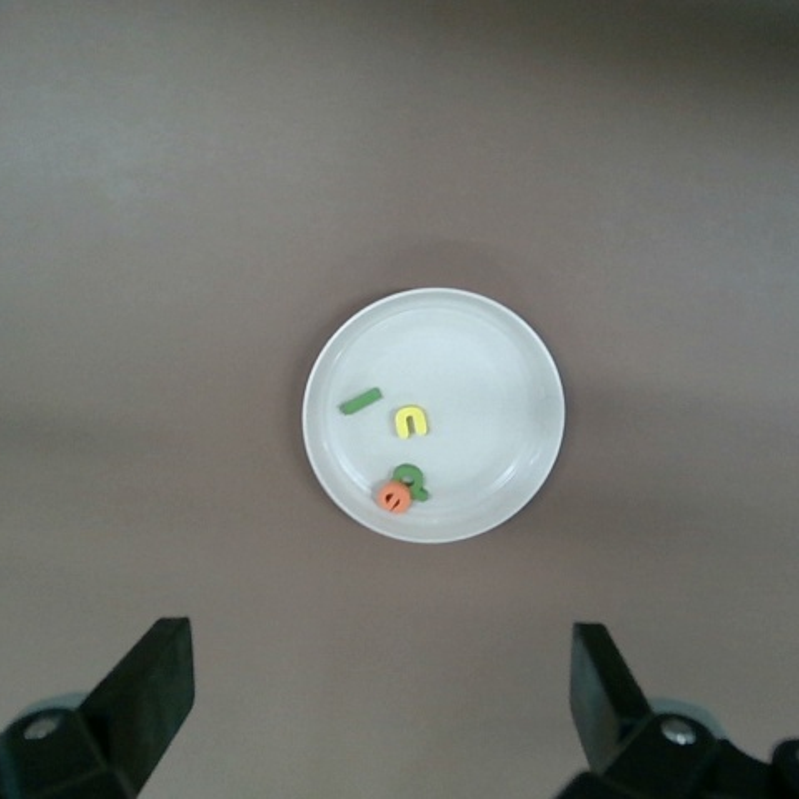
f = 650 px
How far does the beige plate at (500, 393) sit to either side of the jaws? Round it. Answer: It's 7 cm right.
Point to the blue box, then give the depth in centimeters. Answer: No blue box in view, so I can't say.
